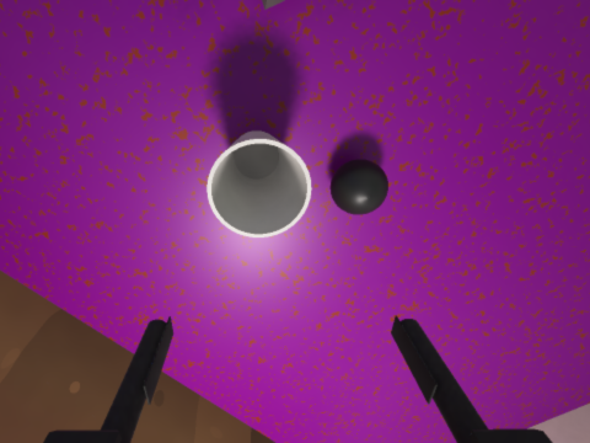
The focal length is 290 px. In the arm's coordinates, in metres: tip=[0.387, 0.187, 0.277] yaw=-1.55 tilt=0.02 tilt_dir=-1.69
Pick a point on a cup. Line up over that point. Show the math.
Cup: pixel (258, 186)
Spot straight below the gripper: (262, 171)
Error right in the picture ≈ -0.005 m
Error up in the picture ≈ -0.010 m
Picture right, in the arm's axes = (cos(yaw), sin(yaw)) = (cos(-1.55), sin(-1.55)) = (0.021, -1.000)
Picture up, in the arm's axes = (-sin(yaw), cos(yaw)) = (1.000, 0.021)
Move = error right × picture right + error up × picture up = -0.005 × (0.021, -1.000) + (-0.010) × (1.000, 0.021) = (-0.010, 0.005) m
Target = tip + move = (0.387, 0.187) + (-0.010, 0.005) = (0.377, 0.192) m
Distance to move = √((-0.010)² + 0.005²) = 0.011 m
Already lined up (within 0.02 m)? 0.011 < 0.02, so yes
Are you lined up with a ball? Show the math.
Ball: pixel (359, 187)
Spot straight below the gripper: (262, 171)
Error right in the picture ≈ 0.092 m
Error up in the picture ≈ -0.002 m
Picture right, in the arm's axes = (cos(yaw), sin(yaw)) = (cos(-1.55), sin(-1.55)) = (0.021, -1.000)
Picture up, in the arm's axes = (-sin(yaw), cos(yaw)) = (1.000, 0.021)
Move = error right × picture right + error up × picture up = 0.092 × (0.021, -1.000) + (-0.002) × (1.000, 0.021) = (0.000, -0.092) m
Target = tip + move = (0.387, 0.187) + (0.000, -0.092) = (0.387, 0.095) m
Distance to move = √(0.000² + (-0.092)²) = 0.092 m
Lined up (within 0.02 m)? 0.092 ≥ 0.02, so no
